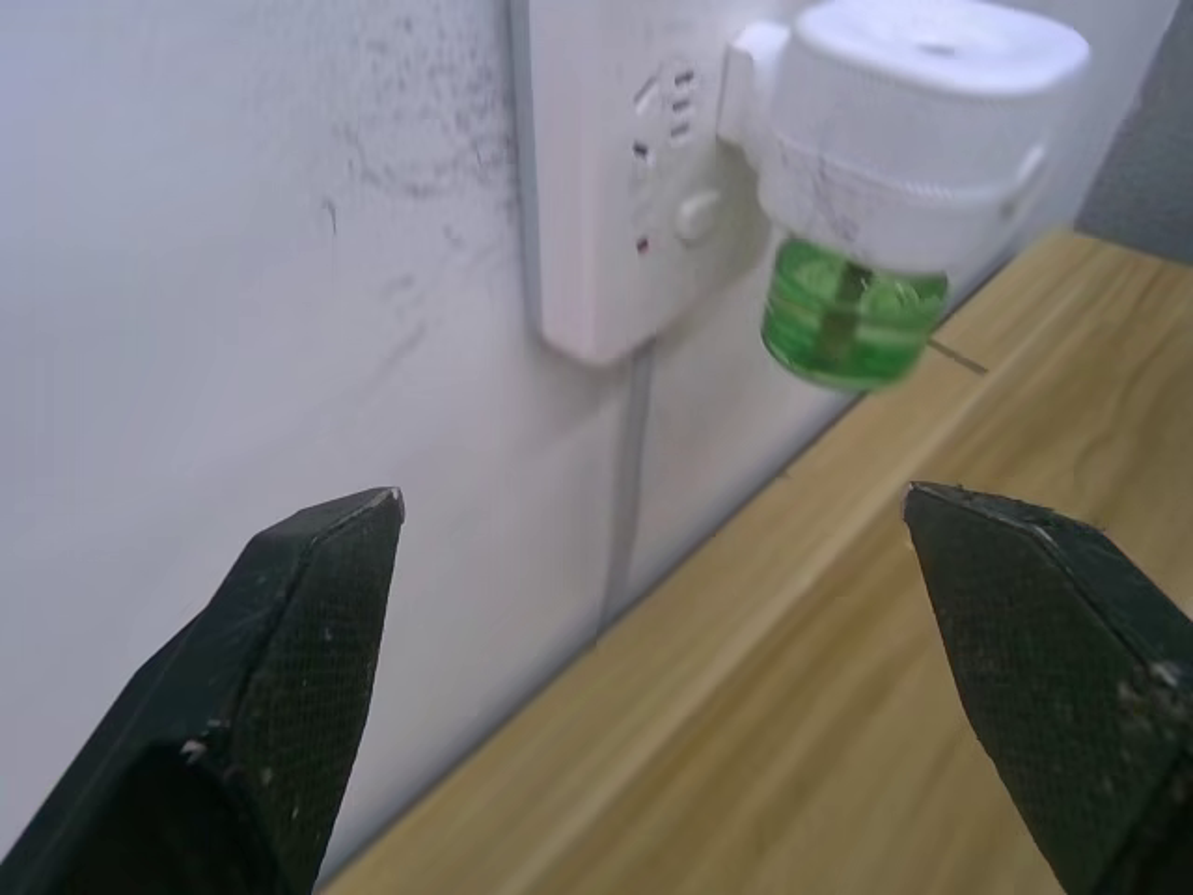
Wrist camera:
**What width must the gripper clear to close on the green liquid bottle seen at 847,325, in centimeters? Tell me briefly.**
About 4.4 cm across.

